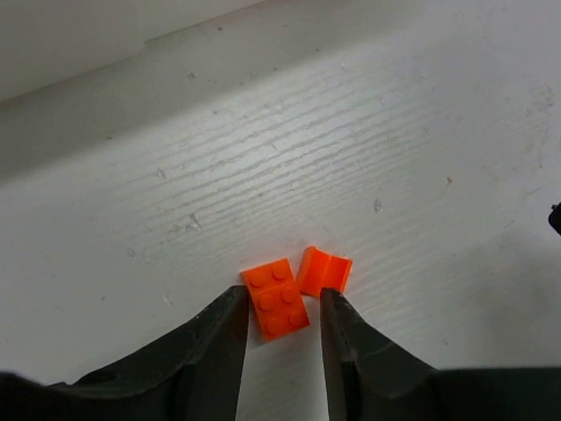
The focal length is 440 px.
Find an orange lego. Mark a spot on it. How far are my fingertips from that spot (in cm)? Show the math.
Where the fingertips would meet: pixel (289, 296), depth ≈ 14.9 cm
Orange lego: pixel (270, 282), depth ≈ 15.2 cm
Ahead = object depth - fingertip depth = 15.2 - 14.9 = 0.3 cm
Right of the fingertips ≈ -0.7 cm
Down from the fingertips ≈ -0.5 cm
Total distance = sqrt(ahead^2 + right^2 + down^2) = sqrt(0.3^2 + (-0.7)^2 + (-0.5)^2) = 0.9 cm
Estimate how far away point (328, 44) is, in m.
0.17
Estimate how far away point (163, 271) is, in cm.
15.0
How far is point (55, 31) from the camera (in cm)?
11.7
